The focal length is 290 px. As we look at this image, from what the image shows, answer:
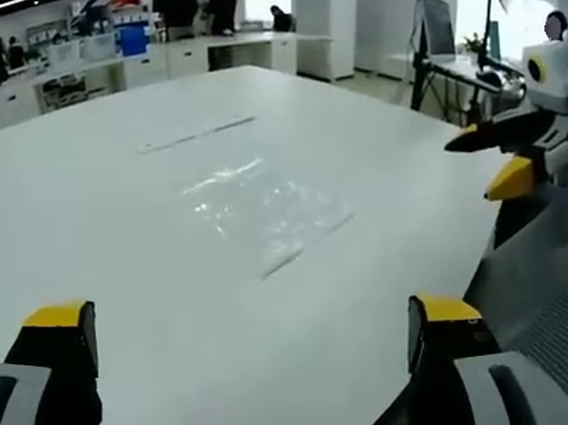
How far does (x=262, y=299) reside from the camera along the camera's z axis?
295 mm

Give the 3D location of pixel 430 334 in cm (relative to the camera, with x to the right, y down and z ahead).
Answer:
(5.0, 4.2, 8.4)

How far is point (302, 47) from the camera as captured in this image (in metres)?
4.133

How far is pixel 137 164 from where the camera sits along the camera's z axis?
1.629 ft

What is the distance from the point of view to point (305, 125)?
0.673m

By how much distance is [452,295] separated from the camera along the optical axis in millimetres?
296

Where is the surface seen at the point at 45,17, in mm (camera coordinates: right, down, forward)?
(-4743, -3768, 3388)

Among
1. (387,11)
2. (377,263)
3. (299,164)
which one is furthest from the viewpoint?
(387,11)

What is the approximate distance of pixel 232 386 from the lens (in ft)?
0.714

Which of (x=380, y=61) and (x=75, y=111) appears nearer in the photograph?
(x=75, y=111)

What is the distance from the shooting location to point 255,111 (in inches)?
29.18

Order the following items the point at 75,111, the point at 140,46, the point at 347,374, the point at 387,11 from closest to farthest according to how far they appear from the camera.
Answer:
the point at 347,374, the point at 75,111, the point at 140,46, the point at 387,11

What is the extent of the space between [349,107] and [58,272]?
31.76 inches

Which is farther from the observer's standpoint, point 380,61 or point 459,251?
point 380,61

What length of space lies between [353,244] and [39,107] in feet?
8.036

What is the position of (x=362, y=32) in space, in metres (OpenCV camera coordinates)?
(1.491, -3.093, 4.363)

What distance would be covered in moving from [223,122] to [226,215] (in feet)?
1.167

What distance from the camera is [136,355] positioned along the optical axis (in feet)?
0.741

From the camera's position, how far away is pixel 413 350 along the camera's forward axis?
0.287ft

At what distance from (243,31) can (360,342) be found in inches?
180.27

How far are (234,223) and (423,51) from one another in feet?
2.914

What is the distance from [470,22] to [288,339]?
16.551ft
